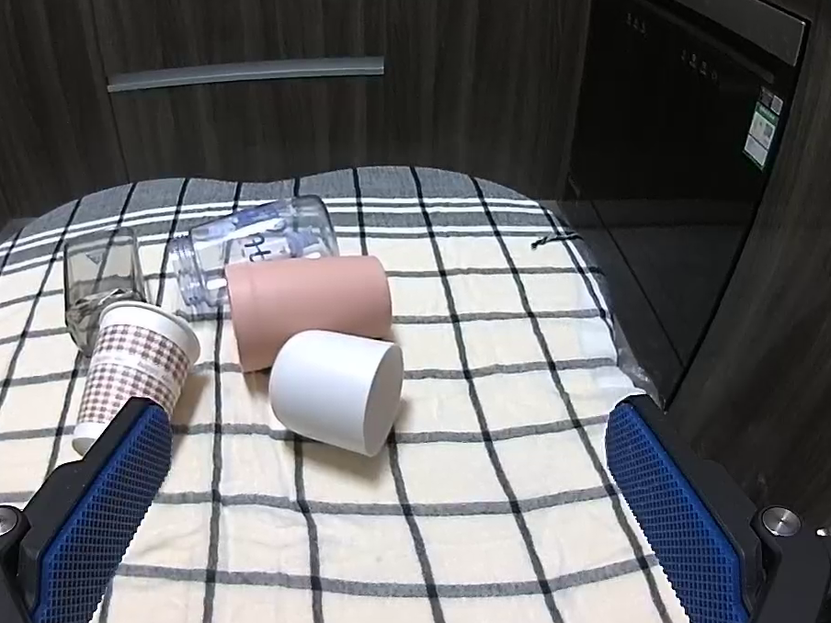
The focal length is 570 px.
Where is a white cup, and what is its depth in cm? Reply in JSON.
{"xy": [339, 390], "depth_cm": 29.6}
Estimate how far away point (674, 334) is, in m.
0.744
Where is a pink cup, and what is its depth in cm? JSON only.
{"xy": [312, 312], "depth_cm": 35.3}
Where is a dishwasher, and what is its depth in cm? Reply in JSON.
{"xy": [684, 129], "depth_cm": 68.8}
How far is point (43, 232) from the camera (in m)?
0.517
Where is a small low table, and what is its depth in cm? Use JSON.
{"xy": [564, 579], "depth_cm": 25.3}
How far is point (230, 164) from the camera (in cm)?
119.1
